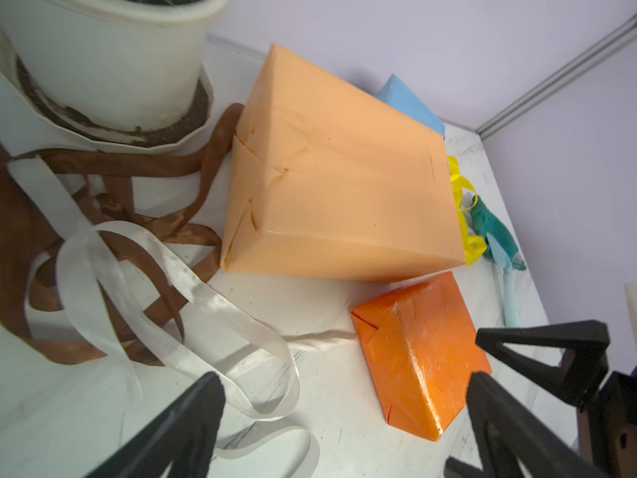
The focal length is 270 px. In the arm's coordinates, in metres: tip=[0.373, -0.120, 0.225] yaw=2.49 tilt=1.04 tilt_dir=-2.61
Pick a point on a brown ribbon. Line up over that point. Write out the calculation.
Brown ribbon: at (106, 166)
Spot straight below the gripper: (229, 381)
Offset right in the image: about -0.141 m
Offset up in the image: about 0.165 m
Image right, in the arm's axes = (cos(yaw), sin(yaw)) = (cos(2.49), sin(2.49)) = (-0.795, 0.606)
Image up, in the arm's axes = (-sin(yaw), cos(yaw)) = (-0.606, -0.795)
Move = offset right * image right + offset up * image up = -0.141 * (-0.795, 0.606) + 0.165 * (-0.606, -0.795) = (0.012, -0.217) m
Target = tip + move = (0.373, -0.120) + (0.012, -0.217) = (0.385, -0.337) m
Length of the move = sqrt(0.012^2 + (-0.217)^2) = 0.217 m
Lined up before moving (within 0.02 m)? 0.217 >= 0.02, so no
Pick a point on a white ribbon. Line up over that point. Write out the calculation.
White ribbon: at (199, 291)
Spot straight below the gripper: (229, 381)
Offset right in the image: about -0.042 m
Offset up in the image: about 0.073 m
Image right, in the arm's axes = (cos(yaw), sin(yaw)) = (cos(2.49), sin(2.49)) = (-0.795, 0.606)
Image up, in the arm's axes = (-sin(yaw), cos(yaw)) = (-0.606, -0.795)
Move = offset right * image right + offset up * image up = -0.042 * (-0.795, 0.606) + 0.073 * (-0.606, -0.795) = (-0.011, -0.083) m
Target = tip + move = (0.373, -0.120) + (-0.011, -0.083) = (0.362, -0.203) m
Length of the move = sqrt((-0.011)^2 + (-0.083)^2) = 0.084 m
Lined up before moving (within 0.02 m)? 0.084 >= 0.02, so no
